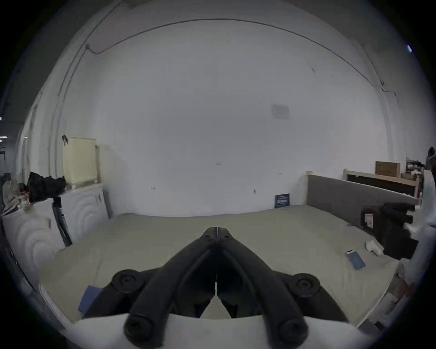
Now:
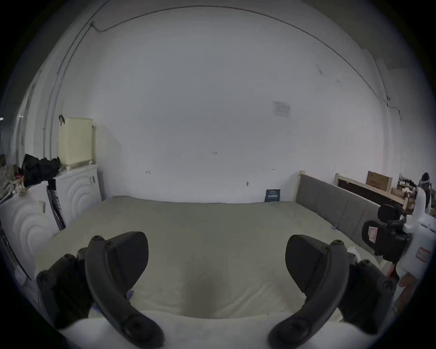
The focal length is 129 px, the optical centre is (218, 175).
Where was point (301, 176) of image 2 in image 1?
[309, 176]
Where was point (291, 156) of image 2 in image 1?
[296, 157]
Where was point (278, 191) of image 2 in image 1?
[288, 195]
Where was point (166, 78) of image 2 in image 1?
[163, 94]
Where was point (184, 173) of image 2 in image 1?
[188, 186]
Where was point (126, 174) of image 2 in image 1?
[131, 191]
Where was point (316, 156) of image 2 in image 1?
[321, 155]
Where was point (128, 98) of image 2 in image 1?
[128, 117]
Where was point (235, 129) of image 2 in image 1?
[236, 137]
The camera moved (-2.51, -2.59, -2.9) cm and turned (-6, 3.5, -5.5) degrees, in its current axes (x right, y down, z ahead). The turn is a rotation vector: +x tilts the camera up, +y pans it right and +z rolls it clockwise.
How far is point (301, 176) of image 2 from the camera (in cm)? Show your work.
In image 1: (309, 176)
Lens distortion: too large to triangulate
Depth by eye ~ 119.6 cm
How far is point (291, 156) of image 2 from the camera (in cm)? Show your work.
In image 1: (296, 157)
Lens distortion: too large to triangulate
Depth by eye ~ 121.5 cm
